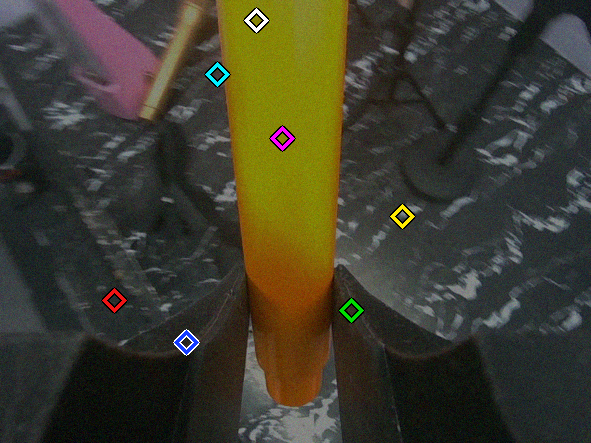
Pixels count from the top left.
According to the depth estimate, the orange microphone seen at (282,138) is 0.092m from the camera.
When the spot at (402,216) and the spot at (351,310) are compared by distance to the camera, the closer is the spot at (351,310).
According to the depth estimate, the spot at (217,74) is 0.595m from the camera.
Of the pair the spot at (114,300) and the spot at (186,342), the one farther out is the spot at (114,300).
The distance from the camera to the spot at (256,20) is 0.080m.
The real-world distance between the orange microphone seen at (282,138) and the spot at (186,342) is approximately 0.053m.
